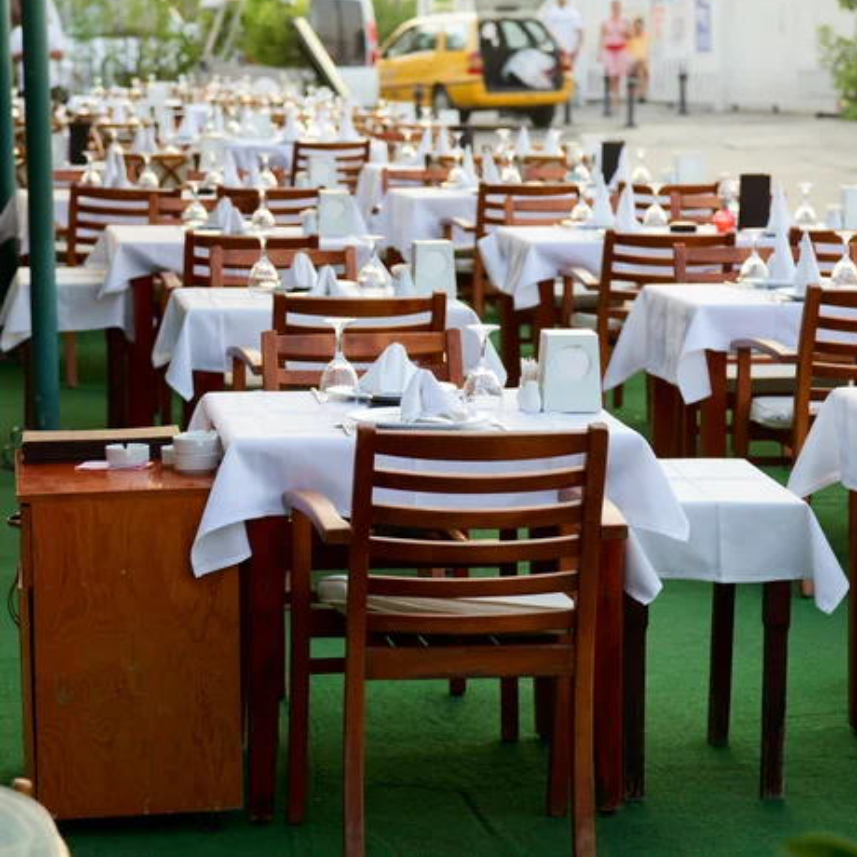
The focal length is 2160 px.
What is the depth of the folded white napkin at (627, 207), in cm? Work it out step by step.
Edges: (627, 182), (627, 232)
True size ≈ 21.1 cm
Apparent size = 232 - 182 = 50 px
Distance = focal length · true size / apparent size = 2160 · 21.1 / 50 = 911.5 cm
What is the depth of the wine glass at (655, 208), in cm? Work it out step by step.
Edges: (655, 183), (655, 228)
True size ≈ 18.9 cm
Apparent size = 228 - 183 = 45 px
Distance = focal length · true size / apparent size = 2160 · 18.9 / 45 = 907.2 cm
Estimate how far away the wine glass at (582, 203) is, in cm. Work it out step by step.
Edges: (591, 185), (577, 224)
True size ≈ 17.8 cm
Apparent size = √((591 - 577)² + (224 - 185)²) = 41 px
Distance = focal length · true size / apparent size = 2160 · 17.8 / 41 = 937.8 cm
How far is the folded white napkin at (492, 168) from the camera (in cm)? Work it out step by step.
Edges: (487, 149), (490, 183)
True size ≈ 18.4 cm
Apparent size = √((490 - 487)² + (183 - 149)²) = 34 px
Distance = focal length · true size / apparent size = 2160 · 18.4 / 34 = 1168.9 cm
